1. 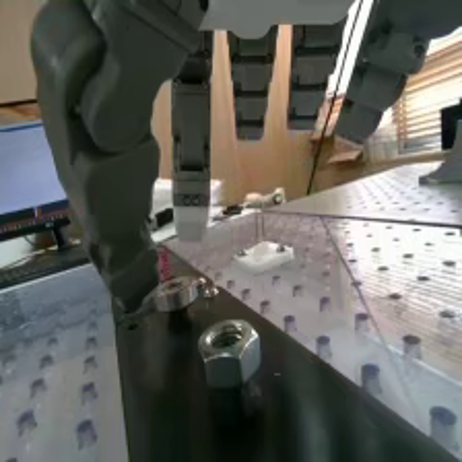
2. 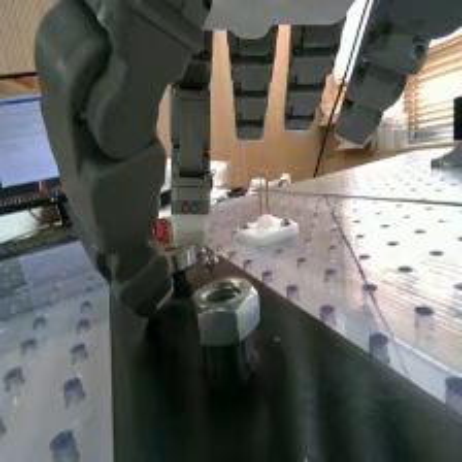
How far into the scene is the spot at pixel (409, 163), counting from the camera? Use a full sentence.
Relative to the camera, the spot at pixel (409, 163) sits at a depth of 47 centimetres.

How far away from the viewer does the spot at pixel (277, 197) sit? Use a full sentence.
In camera coordinates, the spot at pixel (277, 197) has a depth of 40 centimetres.

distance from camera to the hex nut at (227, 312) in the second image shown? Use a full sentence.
The hex nut at (227, 312) in the second image shown has a depth from the camera of 8 centimetres.

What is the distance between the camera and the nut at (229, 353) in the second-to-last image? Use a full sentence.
From where the picture was taken, the nut at (229, 353) in the second-to-last image is about 8 centimetres away.

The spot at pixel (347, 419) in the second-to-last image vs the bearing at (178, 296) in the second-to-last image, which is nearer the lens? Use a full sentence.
Of the spot at pixel (347, 419) in the second-to-last image and the bearing at (178, 296) in the second-to-last image, the one in front from the camera's view is the spot at pixel (347, 419) in the second-to-last image.

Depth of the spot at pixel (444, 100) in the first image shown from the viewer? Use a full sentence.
The range from the camera to the spot at pixel (444, 100) in the first image shown is 227 centimetres.

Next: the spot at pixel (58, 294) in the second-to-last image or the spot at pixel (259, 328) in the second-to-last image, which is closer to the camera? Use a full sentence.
Comparing how far the spot at pixel (58, 294) in the second-to-last image and the spot at pixel (259, 328) in the second-to-last image are from the camera, the nearer is the spot at pixel (259, 328) in the second-to-last image.

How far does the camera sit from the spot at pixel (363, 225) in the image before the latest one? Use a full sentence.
The distance from the camera to the spot at pixel (363, 225) in the image before the latest one comes out to 28 centimetres.

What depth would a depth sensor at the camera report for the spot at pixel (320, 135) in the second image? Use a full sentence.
The distance between the lens and the spot at pixel (320, 135) in the second image is 327 centimetres.

